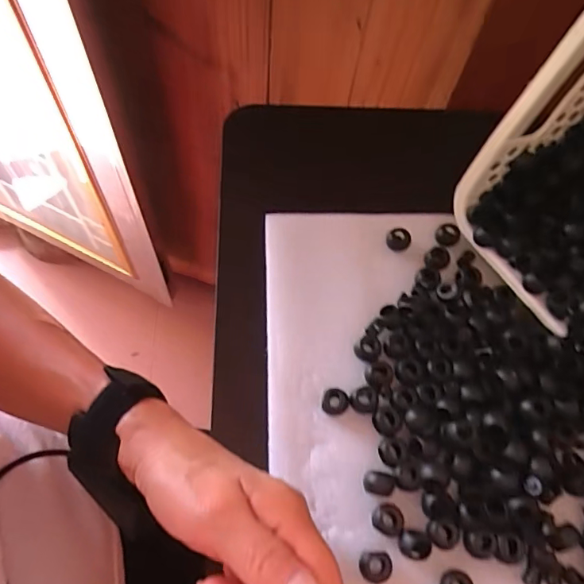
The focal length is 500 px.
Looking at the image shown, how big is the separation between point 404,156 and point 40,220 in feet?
2.795

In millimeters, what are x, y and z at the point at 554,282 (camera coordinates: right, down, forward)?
(174, -6, 335)

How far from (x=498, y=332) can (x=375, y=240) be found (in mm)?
107

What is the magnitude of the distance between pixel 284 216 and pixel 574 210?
199 millimetres

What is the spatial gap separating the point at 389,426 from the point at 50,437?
0.248 metres

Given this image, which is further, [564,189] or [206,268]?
[206,268]

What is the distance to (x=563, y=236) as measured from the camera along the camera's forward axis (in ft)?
1.114

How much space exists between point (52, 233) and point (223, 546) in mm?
1004

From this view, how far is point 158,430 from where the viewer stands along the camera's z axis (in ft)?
0.865

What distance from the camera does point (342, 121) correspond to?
452 millimetres

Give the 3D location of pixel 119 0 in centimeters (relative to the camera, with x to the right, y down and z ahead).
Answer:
(-20.2, -34.2, 59.1)

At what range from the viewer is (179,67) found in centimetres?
63.8

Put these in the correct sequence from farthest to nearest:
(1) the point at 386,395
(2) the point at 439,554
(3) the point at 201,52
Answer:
(3) the point at 201,52, (1) the point at 386,395, (2) the point at 439,554

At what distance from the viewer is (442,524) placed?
0.280 meters

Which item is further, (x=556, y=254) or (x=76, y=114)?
(x=76, y=114)

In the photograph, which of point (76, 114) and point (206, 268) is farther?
point (206, 268)

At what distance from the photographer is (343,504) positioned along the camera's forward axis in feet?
0.967

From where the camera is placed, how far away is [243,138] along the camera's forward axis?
17.02 inches

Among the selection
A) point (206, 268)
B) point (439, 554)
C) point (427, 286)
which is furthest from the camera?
point (206, 268)

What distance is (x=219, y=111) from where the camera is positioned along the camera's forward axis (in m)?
0.683

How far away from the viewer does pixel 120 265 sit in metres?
1.010

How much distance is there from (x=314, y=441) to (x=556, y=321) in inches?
7.08

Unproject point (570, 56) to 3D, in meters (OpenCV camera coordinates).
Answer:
(0.150, -0.127, 0.276)
